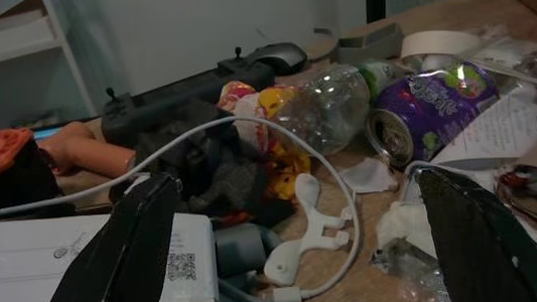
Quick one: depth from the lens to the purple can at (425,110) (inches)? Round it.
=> 12
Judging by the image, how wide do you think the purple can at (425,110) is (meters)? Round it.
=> 0.06
